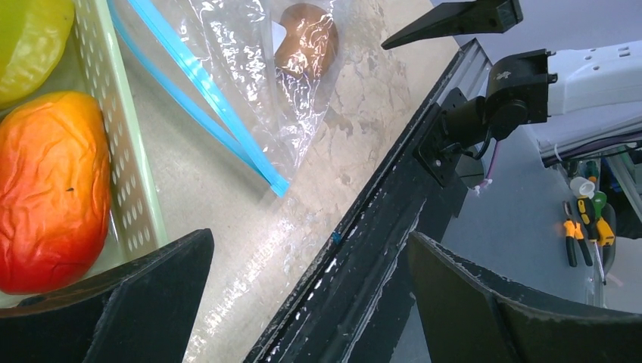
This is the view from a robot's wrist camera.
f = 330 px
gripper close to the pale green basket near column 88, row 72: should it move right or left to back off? right
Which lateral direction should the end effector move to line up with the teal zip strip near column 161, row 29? left
